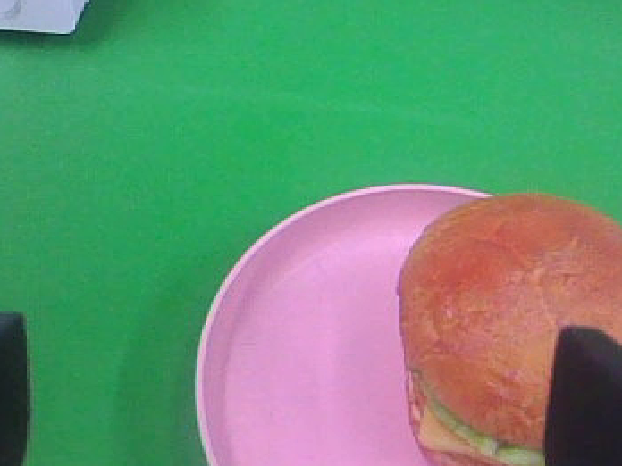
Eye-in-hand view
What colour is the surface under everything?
Bright green

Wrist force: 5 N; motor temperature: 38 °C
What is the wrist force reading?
The wrist force reading is 5 N.

How far is the round pink plate at x=301, y=415 from where the fingertips are? Roughly is fine.
27 cm

camera to the burger at x=531, y=327 distance pls
Roughly is fine.
31 cm

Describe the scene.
A pink plate with a burger on its right side sits on a green surface. Dark gripper fingers show at the left and right edges, and part of a pale object is visible in the top left corner.

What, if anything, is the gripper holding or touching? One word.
Nothing

